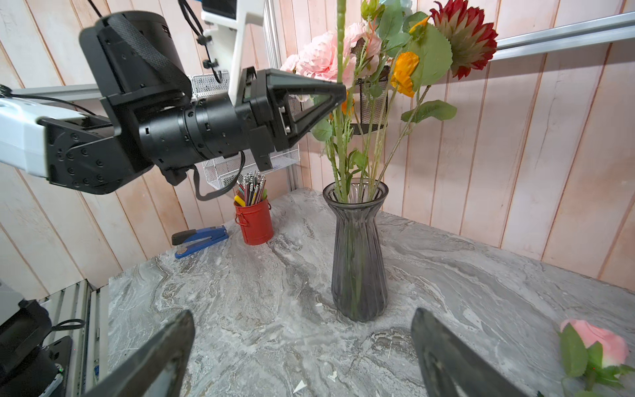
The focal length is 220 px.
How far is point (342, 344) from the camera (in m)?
0.359
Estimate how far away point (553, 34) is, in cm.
33.6
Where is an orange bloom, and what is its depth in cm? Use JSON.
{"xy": [406, 62], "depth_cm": 33.3}
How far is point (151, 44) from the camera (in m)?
0.189
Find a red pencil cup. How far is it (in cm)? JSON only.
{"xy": [252, 218], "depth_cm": 61.7}
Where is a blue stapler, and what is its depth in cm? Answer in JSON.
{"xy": [215, 235], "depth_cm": 68.1}
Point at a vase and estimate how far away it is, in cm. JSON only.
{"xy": [358, 282], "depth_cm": 35.8}
